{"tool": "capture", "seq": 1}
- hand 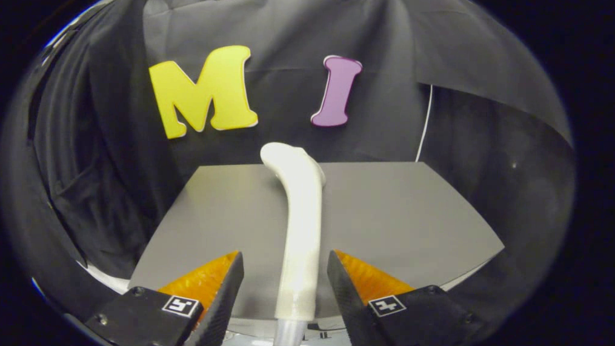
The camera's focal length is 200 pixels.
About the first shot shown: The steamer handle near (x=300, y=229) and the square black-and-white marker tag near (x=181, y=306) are 140 millimeters apart.
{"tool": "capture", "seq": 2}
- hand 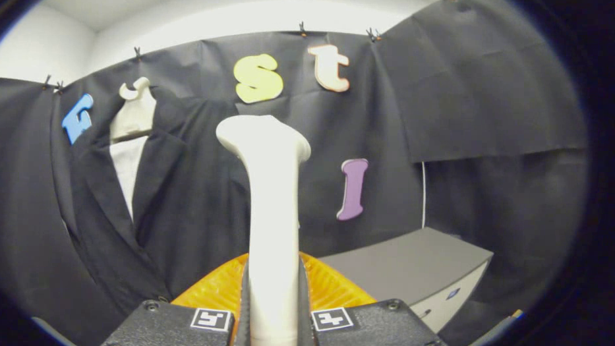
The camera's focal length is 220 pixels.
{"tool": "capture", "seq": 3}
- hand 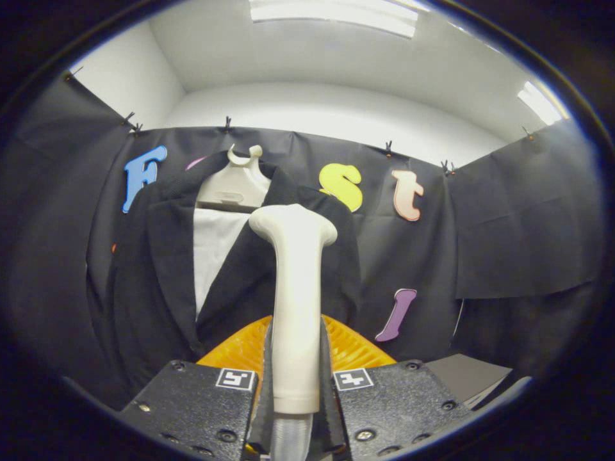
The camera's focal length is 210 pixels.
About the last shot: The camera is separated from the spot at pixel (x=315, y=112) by 1228 millimeters.
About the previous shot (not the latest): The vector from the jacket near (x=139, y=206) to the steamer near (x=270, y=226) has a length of 286 millimeters.
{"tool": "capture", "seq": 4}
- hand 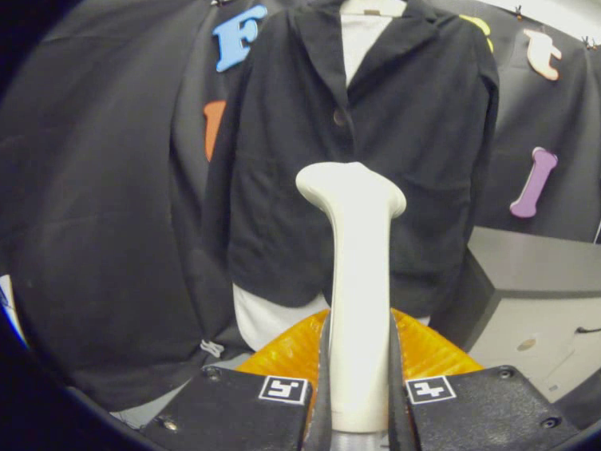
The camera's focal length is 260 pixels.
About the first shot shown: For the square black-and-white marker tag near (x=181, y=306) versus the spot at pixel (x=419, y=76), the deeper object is the spot at pixel (x=419, y=76).
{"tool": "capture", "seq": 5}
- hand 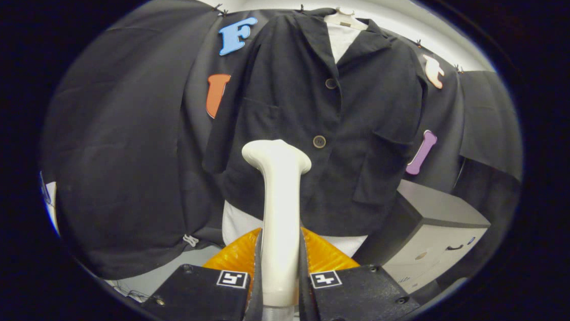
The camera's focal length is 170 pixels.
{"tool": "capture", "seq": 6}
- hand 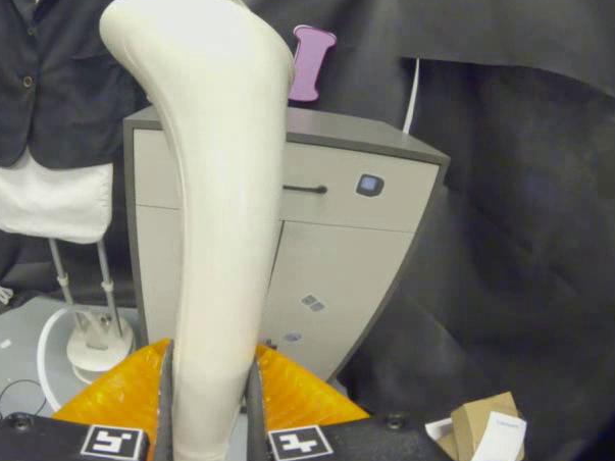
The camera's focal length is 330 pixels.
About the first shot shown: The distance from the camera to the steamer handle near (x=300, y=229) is 185 millimeters.
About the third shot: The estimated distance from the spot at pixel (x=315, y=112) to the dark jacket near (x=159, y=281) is 1452 millimeters.
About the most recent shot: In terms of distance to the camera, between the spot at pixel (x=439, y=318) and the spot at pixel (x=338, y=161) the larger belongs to the spot at pixel (x=439, y=318).
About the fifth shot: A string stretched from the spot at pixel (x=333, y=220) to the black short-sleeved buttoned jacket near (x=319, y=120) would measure 218 millimeters.
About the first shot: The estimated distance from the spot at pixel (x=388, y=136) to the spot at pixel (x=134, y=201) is 808 millimeters.
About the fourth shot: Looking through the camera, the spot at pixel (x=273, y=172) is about 367 millimeters away.
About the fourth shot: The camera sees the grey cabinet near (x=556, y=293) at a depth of 208 millimeters.
